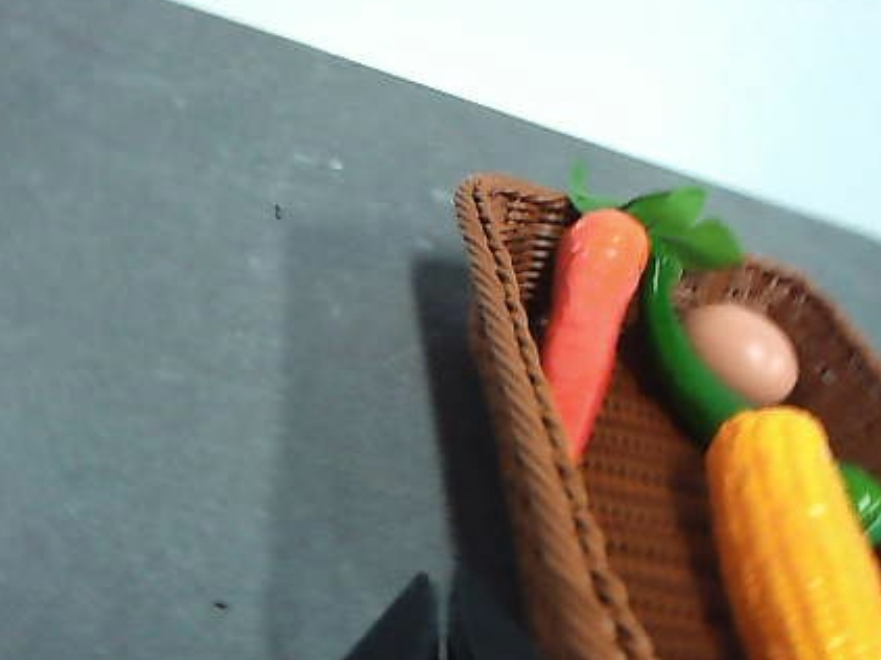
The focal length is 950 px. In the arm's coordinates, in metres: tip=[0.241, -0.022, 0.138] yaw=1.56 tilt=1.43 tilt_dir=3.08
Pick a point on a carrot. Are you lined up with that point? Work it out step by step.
Carrot: at (589, 312)
Spot straight below the gripper: below the image
Offset right in the image ≈ 0.083 m
Offset up in the image ≈ 0.253 m
Image right, in the arm's axes = (cos(yaw), sin(yaw)) = (cos(1.56), sin(1.56)) = (0.011, 1.000)
Image up, in the arm's axes = (-sin(yaw), cos(yaw)) = (-1.000, 0.011)
Move = offset right · image right + offset up · image up = 0.083 · (0.011, 1.000) + 0.253 · (-1.000, 0.011) = (-0.252, 0.086) m
New position = tip + move = (0.241, -0.022) + (-0.252, 0.086) = (-0.011, 0.064) m
Length of the move = √((-0.252)² + 0.086²) = 0.266 m
Lined up (within 0.02 m)? 0.266 ≥ 0.02, so no
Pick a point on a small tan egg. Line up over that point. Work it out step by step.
Small tan egg: at (740, 349)
Spot straight below the gripper: below the image
Offset right in the image ≈ 0.165 m
Offset up in the image ≈ 0.285 m
Image right, in the arm's axes = (cos(yaw), sin(yaw)) = (cos(1.56), sin(1.56)) = (0.011, 1.000)
Image up, in the arm's axes = (-sin(yaw), cos(yaw)) = (-1.000, 0.011)
Move = offset right · image right + offset up · image up = 0.165 · (0.011, 1.000) + 0.285 · (-1.000, 0.011) = (-0.283, 0.168) m
New position = tip + move = (0.241, -0.022) + (-0.283, 0.168) = (-0.042, 0.146) m
Length of the move = √((-0.283)² + 0.168²) = 0.329 m
Already lined up (within 0.02 m)? 0.329 ≥ 0.02, so no
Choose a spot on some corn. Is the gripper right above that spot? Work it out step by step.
Corn: at (808, 577)
Spot straight below the gripper: below the image
Offset right in the image ≈ 0.140 m
Offset up in the image ≈ 0.126 m
Image right, in the arm's axes = (cos(yaw), sin(yaw)) = (cos(1.56), sin(1.56)) = (0.011, 1.000)
Image up, in the arm's axes = (-sin(yaw), cos(yaw)) = (-1.000, 0.011)
Move = offset right · image right + offset up · image up = 0.140 · (0.011, 1.000) + 0.126 · (-1.000, 0.011) = (-0.124, 0.141) m
New position = tip + move = (0.241, -0.022) + (-0.124, 0.141) = (0.117, 0.119) m
Length of the move = √((-0.124)² + 0.141²) = 0.188 m
Lined up (within 0.02 m)? 0.188 ≥ 0.02, so no
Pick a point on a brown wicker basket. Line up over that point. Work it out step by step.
Brown wicker basket: at (537, 498)
Spot straight below the gripper: below the image
Offset right in the image ≈ 0.047 m
Offset up in the image ≈ 0.112 m
Image right, in the arm's axes = (cos(yaw), sin(yaw)) = (cos(1.56), sin(1.56)) = (0.011, 1.000)
Image up, in the arm's axes = (-sin(yaw), cos(yaw)) = (-1.000, 0.011)
Move = offset right · image right + offset up · image up = 0.047 · (0.011, 1.000) + 0.112 · (-1.000, 0.011) = (-0.111, 0.048) m
New position = tip + move = (0.241, -0.022) + (-0.111, 0.048) = (0.130, 0.026) m
Length of the move = √((-0.111)² + 0.048²) = 0.121 m
Already lined up (within 0.02 m)? 0.121 ≥ 0.02, so no
